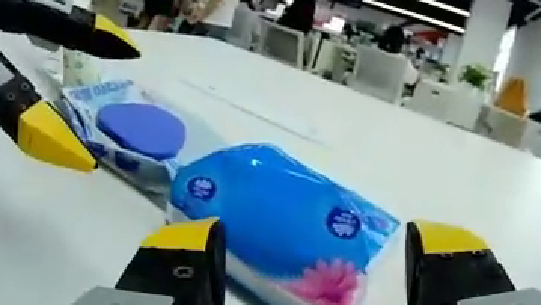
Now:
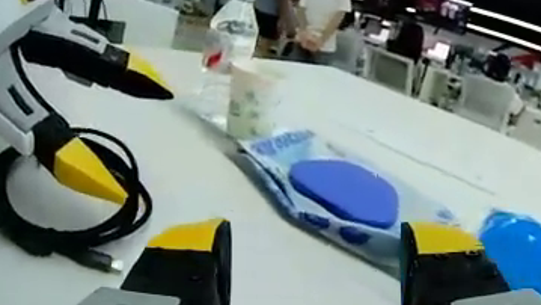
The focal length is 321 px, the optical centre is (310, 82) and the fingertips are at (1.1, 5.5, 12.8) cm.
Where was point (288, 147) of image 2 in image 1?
[106, 94]
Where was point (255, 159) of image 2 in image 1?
[70, 102]
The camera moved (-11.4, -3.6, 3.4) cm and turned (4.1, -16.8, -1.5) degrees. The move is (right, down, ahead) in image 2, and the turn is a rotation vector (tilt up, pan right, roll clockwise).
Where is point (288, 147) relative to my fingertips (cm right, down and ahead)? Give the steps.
Same point in image 1: (106, 94)
Lens distortion: too large to triangulate
Depth: about 33.6 cm
Right of the camera = (x - centre x) * depth / focal length = (288 - 310) * 33.6 / 321 = -2.3 cm
Down from the camera = (y - centre y) * depth / focal length = (147 - 82) * 33.6 / 321 = 6.8 cm
Offset = (right, down, depth) - fingertips = (-2.3, 6.8, 33.6) - (1.1, 5.5, 12.8) = (-3.4, 1.3, 20.8) cm
Would closing now pinch that exact spot? no
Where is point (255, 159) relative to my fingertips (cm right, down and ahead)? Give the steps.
Same point in image 1: (70, 102)
Lens distortion: too large to triangulate
Depth: about 29.1 cm
Right of the camera: about -5.1 cm
Down from the camera: about 7.2 cm
Offset = (right, down, depth) - fingertips = (-5.1, 7.2, 29.1) - (1.1, 5.5, 12.8) = (-6.2, 1.7, 16.3) cm
Would closing now pinch that exact spot? no
